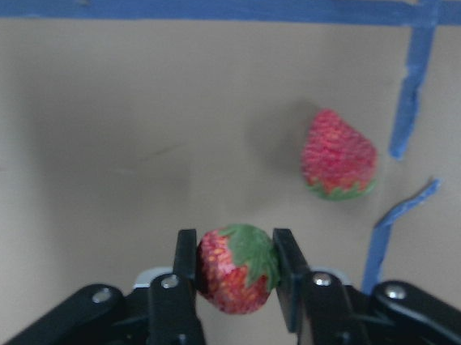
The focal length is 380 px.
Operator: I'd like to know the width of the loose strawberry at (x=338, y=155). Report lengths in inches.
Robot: roughly 1.2 inches
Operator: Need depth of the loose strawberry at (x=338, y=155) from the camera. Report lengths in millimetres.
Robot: roughly 152 millimetres
